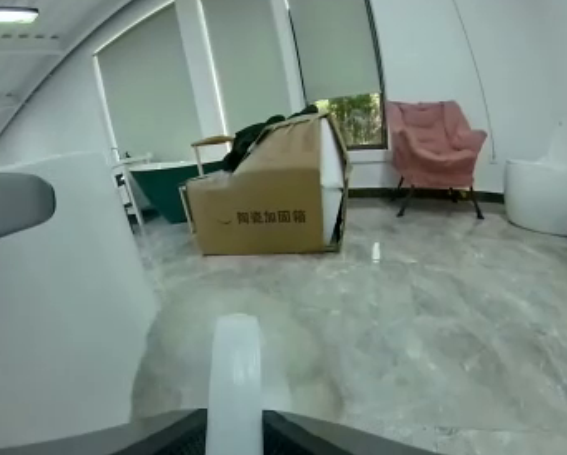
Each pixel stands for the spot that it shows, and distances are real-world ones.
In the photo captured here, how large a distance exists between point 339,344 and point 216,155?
261.9cm

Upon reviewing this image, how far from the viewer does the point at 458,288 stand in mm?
893

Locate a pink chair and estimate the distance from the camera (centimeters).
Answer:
(438, 136), 201.1 centimeters

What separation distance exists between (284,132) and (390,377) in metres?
1.053

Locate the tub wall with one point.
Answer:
(58,303)

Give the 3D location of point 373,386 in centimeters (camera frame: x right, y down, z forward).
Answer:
(23.1, 36.2, 51.5)

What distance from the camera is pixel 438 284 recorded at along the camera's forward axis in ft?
3.049

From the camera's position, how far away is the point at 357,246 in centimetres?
136.1

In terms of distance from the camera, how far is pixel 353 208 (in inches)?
84.21

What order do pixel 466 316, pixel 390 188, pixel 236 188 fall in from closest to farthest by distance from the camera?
pixel 466 316
pixel 236 188
pixel 390 188

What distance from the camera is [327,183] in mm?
1141

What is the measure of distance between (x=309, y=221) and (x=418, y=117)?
5.336ft

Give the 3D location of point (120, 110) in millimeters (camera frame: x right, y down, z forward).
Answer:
(-2125, -1719, 2971)

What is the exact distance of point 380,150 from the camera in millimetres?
2376

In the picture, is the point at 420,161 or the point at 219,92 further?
the point at 219,92

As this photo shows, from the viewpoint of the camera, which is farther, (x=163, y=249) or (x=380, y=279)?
(x=163, y=249)

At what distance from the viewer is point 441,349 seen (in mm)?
605

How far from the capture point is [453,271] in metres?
1.019

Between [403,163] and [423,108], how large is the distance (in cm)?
68.8
